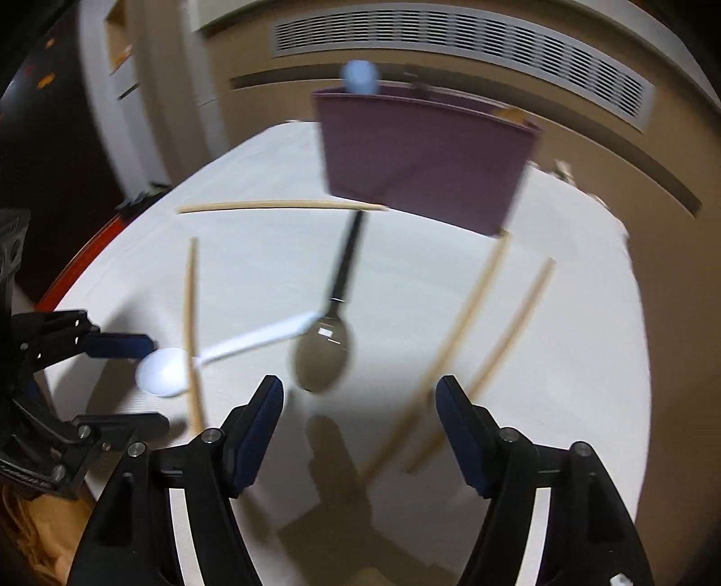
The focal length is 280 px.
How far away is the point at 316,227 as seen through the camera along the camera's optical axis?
226mm

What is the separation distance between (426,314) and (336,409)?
3.16 inches

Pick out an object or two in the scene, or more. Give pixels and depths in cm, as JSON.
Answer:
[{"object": "black-handled metal spoon", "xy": [322, 355], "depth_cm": 15.5}, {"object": "maroon rectangular holder", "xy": [423, 157], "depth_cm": 18.9}]

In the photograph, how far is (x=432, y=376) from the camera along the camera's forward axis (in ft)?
0.485

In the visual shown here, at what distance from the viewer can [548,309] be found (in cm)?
17.2

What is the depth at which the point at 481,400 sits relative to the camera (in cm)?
13.7

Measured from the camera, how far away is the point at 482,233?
0.218 m

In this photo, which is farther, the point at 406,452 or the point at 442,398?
the point at 406,452

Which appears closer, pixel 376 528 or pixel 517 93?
pixel 376 528

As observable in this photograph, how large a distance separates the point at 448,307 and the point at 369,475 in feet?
0.370

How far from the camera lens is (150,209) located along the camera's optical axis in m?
0.277

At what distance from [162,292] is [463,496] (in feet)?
0.827

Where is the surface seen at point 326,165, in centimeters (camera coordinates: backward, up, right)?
(-23.0, 12.7, -3.0)

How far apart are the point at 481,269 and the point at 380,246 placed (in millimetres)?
79

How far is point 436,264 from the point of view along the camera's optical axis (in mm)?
199

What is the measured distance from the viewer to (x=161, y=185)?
46.84 inches

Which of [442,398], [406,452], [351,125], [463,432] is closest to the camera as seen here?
[463,432]

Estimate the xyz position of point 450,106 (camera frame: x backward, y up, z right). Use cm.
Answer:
(-14.7, 13.6, 6.2)
